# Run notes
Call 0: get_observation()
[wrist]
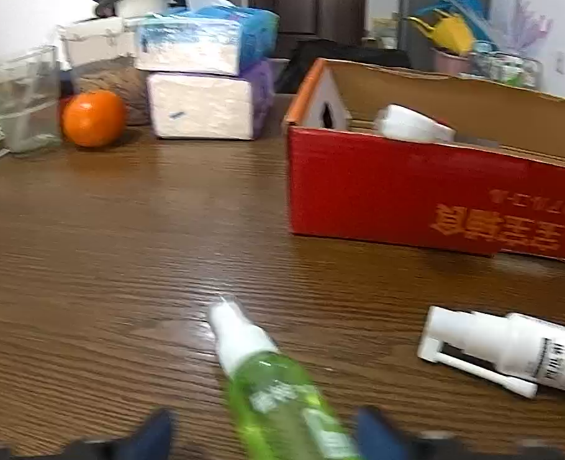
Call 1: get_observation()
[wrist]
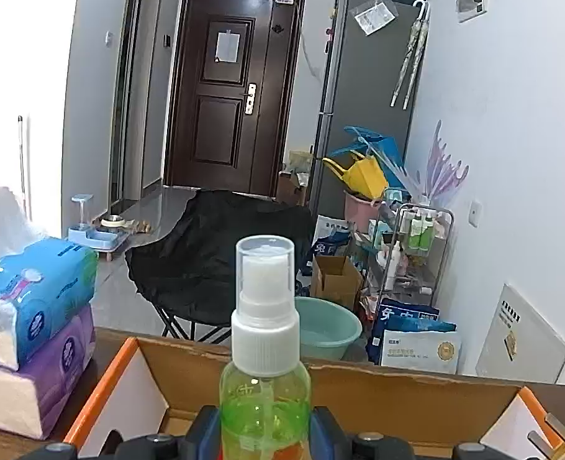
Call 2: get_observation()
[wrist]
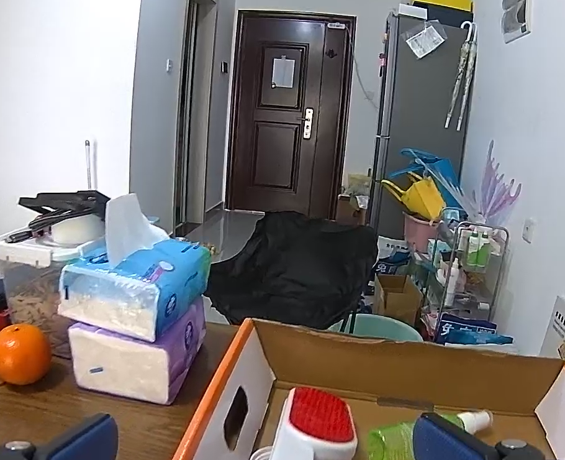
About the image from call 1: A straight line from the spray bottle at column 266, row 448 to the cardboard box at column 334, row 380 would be twenty-three centimetres long.
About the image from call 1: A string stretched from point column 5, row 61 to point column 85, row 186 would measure one hundred one centimetres.
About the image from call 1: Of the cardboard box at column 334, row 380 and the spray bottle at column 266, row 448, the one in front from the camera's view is the spray bottle.
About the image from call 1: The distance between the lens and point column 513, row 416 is thirty-four centimetres.
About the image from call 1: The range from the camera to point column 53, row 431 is thirty-one centimetres.
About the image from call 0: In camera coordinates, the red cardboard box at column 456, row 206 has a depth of twenty-six centimetres.
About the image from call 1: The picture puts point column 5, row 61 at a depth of two hundred twenty-seven centimetres.
